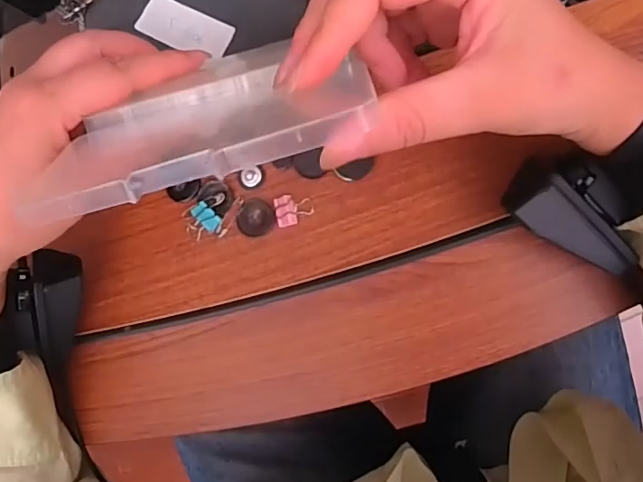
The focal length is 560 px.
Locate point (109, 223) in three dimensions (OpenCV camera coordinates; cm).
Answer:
(-12.4, -0.7, 30.9)

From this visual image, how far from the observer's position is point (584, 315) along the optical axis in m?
0.265

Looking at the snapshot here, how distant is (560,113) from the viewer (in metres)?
0.179

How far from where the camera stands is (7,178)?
0.678ft

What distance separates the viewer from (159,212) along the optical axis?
306mm

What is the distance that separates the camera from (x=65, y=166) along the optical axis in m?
0.219

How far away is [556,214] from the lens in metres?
0.226

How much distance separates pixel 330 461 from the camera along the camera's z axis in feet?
1.513

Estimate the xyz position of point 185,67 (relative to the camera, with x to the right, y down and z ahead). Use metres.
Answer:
(-0.063, -0.079, 0.242)

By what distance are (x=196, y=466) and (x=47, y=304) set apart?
28.4 cm

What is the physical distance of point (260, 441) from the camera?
0.465 m

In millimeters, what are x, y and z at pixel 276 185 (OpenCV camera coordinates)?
(-24, -29, 293)

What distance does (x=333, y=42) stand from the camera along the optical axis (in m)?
0.170
